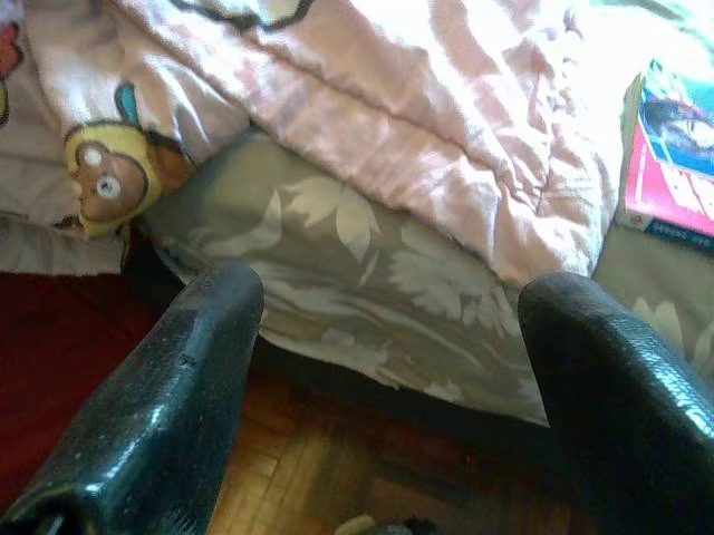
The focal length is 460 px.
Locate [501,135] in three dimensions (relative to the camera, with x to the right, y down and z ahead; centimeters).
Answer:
(8.4, -7.8, 26.0)

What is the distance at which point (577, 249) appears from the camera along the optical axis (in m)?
0.234

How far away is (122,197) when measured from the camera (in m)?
0.258

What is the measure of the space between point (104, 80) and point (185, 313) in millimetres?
248

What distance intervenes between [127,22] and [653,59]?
1.116 ft

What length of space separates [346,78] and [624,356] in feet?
0.818

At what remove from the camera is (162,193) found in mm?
273

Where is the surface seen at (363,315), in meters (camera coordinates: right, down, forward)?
(0.006, 0.036, 0.351)

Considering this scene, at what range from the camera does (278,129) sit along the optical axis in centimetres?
27.6

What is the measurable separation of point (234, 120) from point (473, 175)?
145mm

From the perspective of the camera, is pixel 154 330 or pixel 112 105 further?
pixel 112 105

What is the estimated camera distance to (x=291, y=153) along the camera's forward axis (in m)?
0.282

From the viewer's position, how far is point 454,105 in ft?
0.844

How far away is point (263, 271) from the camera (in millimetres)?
334

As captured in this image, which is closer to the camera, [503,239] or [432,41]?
[503,239]

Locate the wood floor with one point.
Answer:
(335, 468)

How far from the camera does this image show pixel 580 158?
254mm
